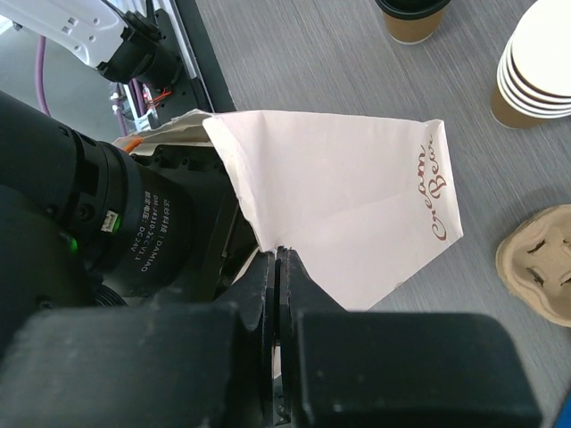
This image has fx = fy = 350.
Depth comparison between the takeout coffee at (413, 20) and the spot at pixel (229, 28): which is farther? Reply in plain English.
The spot at pixel (229, 28), I'd say.
What is the distance between the takeout coffee at (413, 20) and the spot at pixel (499, 44), measured point to point? (in centimeters) Reply in plain English.
~12.8 centimetres
I'm trying to tell which is farther from the camera, the spot at pixel (510, 129) or the spot at pixel (288, 21). Reply in plain English.
It's the spot at pixel (288, 21).
Which would the camera see as farther away: the spot at pixel (270, 83) or the spot at pixel (499, 44)? Reply in plain English.
Looks like the spot at pixel (270, 83).
Give me the range from the camera to the spot at pixel (261, 180). (in centimeters) Reply in plain English.
Close to 13.9 centimetres.
For the log: distance between the spot at pixel (261, 180) and the spot at pixel (288, 21)? (in centimeters) Reply in plain English.
About 43.5 centimetres apart.
